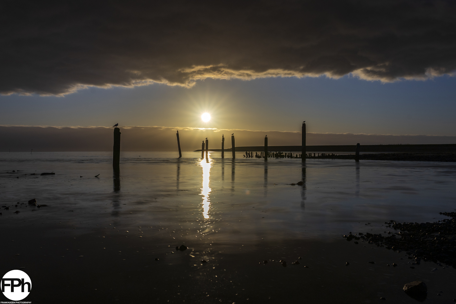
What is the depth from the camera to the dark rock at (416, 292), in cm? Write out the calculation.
Edges: (403, 289), (427, 289)
True size across the line of sight ≈ 34.1 cm
Apparent size = 427 - 403 = 24 px
Focal length ≈ 280 px
Depth = focal length · true size / apparent size = 280 · 34.1 / 24 = 397.8 cm
